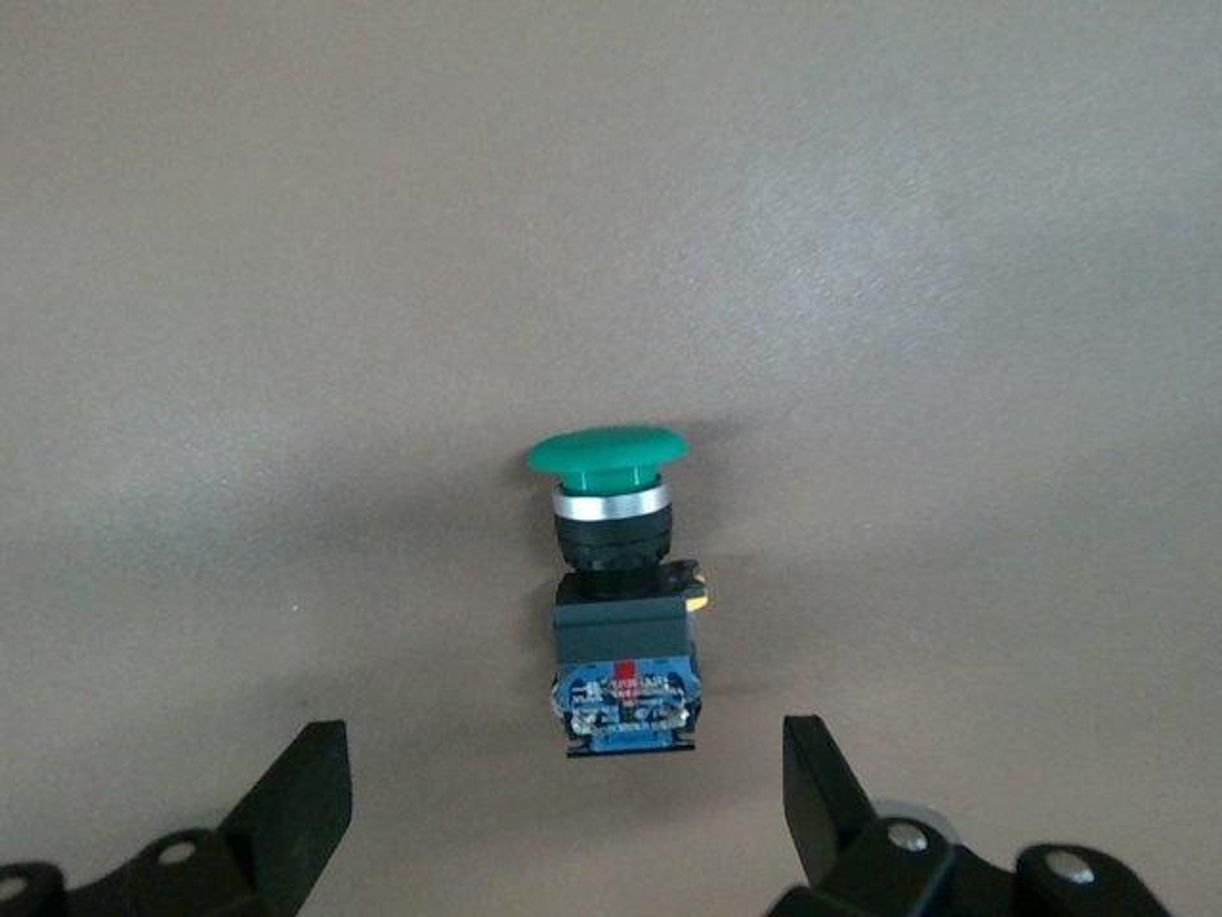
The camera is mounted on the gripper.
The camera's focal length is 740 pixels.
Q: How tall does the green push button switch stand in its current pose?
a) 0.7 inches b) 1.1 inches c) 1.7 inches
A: b
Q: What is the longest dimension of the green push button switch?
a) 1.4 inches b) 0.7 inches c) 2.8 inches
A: a
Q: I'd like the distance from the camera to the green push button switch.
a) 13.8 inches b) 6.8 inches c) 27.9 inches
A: b
